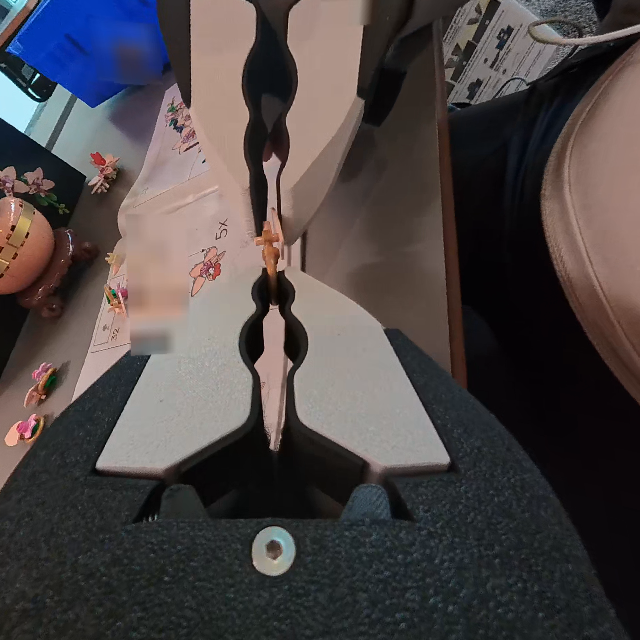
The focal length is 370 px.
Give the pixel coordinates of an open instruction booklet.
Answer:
(168, 218)

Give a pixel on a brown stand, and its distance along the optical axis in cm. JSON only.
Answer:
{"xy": [50, 283], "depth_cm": 27.2}

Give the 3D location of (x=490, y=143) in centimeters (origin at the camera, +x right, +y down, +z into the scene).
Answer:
(11.6, -12.6, 26.9)

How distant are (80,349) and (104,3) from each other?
0.324 meters

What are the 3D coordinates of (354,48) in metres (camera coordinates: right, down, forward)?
(0.011, -0.092, 0.119)

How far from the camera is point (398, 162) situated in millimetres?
176

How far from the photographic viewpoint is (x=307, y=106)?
0.401 feet

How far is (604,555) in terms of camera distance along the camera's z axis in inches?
7.97

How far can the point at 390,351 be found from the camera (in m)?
0.091

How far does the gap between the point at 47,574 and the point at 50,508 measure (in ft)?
0.043

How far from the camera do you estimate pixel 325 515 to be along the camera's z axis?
135mm

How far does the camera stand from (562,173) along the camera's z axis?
0.634 feet

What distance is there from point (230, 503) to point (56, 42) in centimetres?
49.3

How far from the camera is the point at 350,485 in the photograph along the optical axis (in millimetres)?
71

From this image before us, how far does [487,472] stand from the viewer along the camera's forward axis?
0.069 meters

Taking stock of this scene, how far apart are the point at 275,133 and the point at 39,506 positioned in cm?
16.1
